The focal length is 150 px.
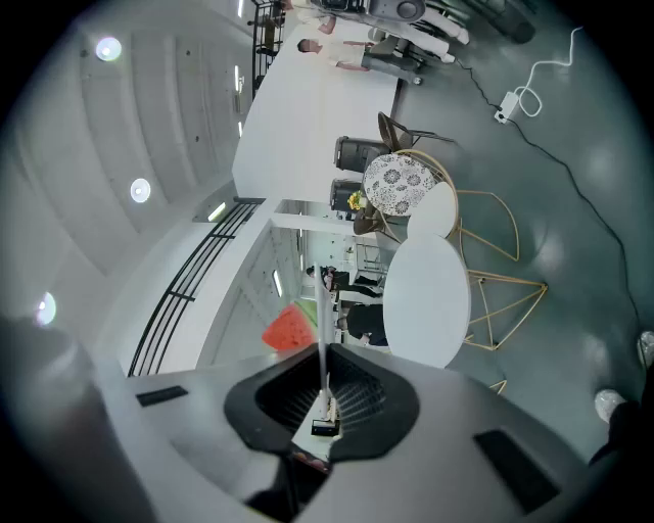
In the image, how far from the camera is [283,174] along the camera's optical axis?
3043 mm

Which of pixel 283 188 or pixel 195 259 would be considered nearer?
pixel 195 259

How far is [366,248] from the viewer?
108.28 inches

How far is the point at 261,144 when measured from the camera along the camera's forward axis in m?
2.54

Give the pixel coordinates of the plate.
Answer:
(322, 305)

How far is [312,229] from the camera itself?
3.17m

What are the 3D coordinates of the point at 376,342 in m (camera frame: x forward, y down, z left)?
(1.885, 1.009, -0.645)

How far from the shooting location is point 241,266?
2229 mm

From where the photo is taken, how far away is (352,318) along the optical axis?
1909mm

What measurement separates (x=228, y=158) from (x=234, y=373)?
708.0 centimetres

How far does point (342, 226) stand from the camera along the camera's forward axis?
3.02m

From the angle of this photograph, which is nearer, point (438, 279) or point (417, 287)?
point (438, 279)

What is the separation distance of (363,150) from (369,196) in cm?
197.9

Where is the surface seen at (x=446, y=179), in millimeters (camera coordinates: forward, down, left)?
(557, -402, -544)

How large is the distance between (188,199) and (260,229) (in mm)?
3141

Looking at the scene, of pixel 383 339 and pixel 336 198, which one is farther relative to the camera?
pixel 336 198

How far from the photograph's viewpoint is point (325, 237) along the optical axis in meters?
6.09

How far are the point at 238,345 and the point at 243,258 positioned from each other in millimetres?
1655
